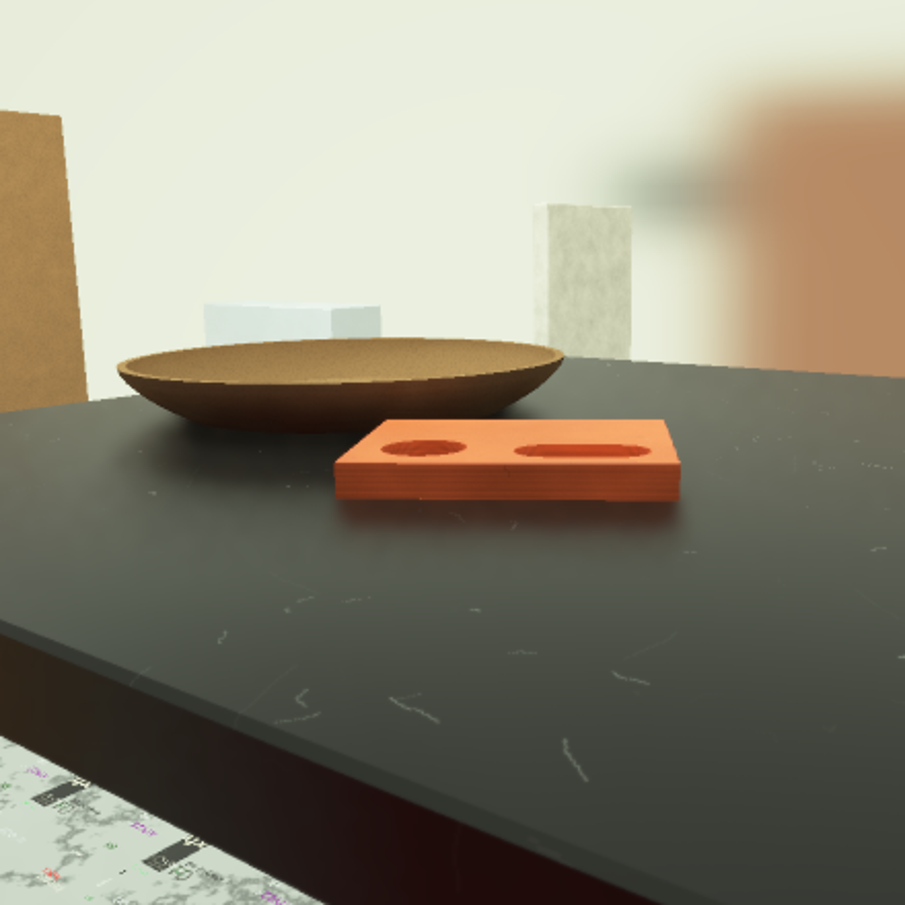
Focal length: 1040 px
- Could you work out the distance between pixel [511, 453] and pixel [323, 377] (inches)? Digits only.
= 11.9
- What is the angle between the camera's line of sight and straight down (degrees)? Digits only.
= 79
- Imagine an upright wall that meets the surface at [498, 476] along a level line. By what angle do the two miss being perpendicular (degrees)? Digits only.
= 90
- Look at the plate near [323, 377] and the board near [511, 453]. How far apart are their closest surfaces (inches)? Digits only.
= 0.7
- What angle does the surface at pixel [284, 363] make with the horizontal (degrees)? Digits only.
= 41
